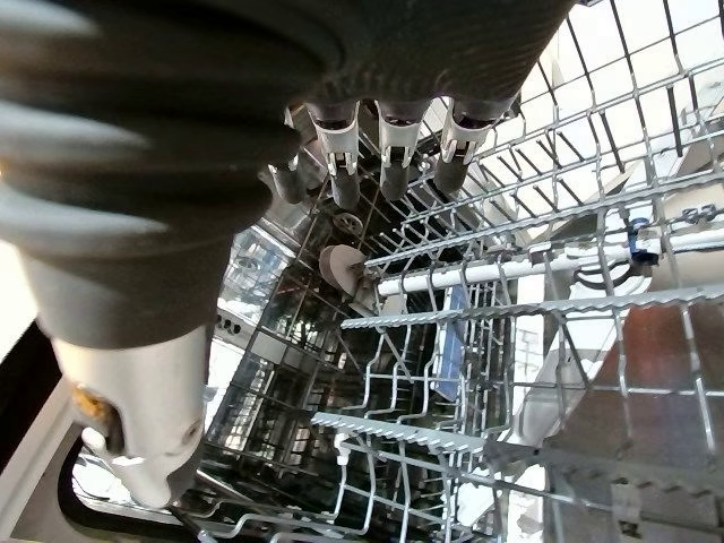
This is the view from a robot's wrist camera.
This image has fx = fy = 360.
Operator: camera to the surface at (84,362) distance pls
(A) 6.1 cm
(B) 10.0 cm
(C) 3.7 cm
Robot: (A)
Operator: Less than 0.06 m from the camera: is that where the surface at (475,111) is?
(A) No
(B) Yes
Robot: (A)
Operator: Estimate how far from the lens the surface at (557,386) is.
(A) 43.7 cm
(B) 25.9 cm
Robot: (B)
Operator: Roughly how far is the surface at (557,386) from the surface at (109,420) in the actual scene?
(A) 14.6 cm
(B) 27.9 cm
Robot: (B)
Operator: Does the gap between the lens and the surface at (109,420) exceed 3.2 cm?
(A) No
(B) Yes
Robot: (B)
